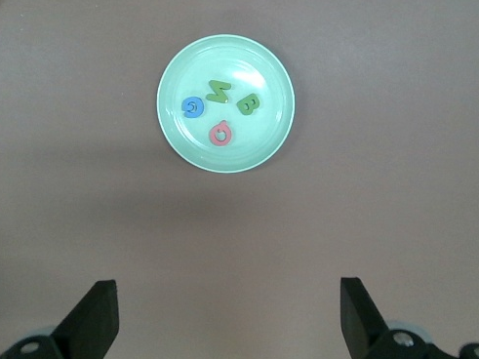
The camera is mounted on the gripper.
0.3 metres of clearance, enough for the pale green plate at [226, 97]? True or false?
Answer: True
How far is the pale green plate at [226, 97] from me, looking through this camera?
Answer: The camera is 22.1 inches from the pale green plate at [226, 97].
